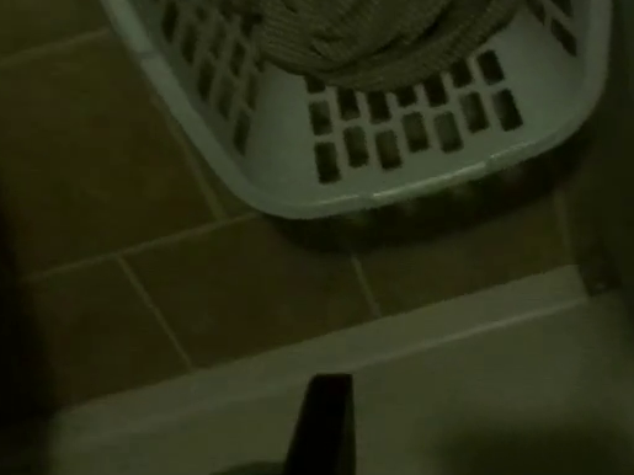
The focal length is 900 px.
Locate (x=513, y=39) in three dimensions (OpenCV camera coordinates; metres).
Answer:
(0.222, -0.222, 1.009)

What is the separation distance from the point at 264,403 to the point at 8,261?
0.44 m

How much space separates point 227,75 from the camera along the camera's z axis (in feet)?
3.18

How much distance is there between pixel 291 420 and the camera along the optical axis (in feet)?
4.68

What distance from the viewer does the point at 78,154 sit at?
1242mm

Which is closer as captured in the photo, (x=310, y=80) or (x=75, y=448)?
(x=310, y=80)

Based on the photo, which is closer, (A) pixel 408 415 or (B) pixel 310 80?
(B) pixel 310 80

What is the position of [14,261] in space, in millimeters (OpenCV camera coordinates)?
(-426, 37, 1354)

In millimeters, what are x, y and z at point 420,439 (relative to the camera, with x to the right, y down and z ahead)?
(153, 301, 1317)

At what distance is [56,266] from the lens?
1364 mm

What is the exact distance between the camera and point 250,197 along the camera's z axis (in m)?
0.96

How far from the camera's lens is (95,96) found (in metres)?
1.19

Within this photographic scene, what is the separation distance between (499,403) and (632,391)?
0.20 metres

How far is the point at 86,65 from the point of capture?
1162mm

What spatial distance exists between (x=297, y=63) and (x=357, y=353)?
1.895ft

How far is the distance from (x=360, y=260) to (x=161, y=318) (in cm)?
32.2

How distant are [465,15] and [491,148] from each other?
0.486 ft

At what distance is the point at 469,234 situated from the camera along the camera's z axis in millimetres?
1374

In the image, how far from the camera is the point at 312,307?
1.45 meters

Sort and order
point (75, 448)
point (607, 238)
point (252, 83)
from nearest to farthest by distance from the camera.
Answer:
1. point (252, 83)
2. point (607, 238)
3. point (75, 448)

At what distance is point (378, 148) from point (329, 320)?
51.1 centimetres

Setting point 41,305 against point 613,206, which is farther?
point 41,305

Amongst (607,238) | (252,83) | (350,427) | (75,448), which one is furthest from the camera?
(75,448)
